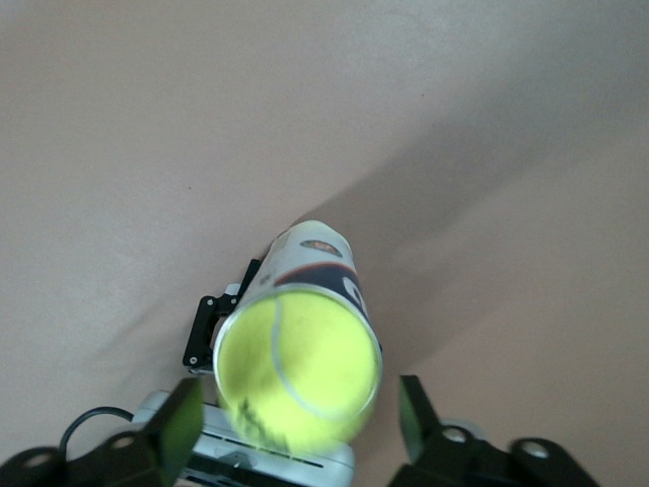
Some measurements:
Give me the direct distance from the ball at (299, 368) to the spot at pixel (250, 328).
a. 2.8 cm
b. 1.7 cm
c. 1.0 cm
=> a. 2.8 cm
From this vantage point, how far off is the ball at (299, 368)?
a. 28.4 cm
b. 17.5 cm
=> b. 17.5 cm
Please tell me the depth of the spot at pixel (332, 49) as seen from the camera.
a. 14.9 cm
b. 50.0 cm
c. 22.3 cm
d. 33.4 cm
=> d. 33.4 cm
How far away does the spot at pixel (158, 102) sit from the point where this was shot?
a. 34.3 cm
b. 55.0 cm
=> a. 34.3 cm
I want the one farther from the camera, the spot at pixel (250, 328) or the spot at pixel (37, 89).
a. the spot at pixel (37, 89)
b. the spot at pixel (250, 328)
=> a. the spot at pixel (37, 89)
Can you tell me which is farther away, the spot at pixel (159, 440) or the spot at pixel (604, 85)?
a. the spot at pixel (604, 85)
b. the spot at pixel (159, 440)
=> a. the spot at pixel (604, 85)
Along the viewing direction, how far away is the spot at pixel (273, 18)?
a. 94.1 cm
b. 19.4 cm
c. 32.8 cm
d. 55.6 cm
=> c. 32.8 cm
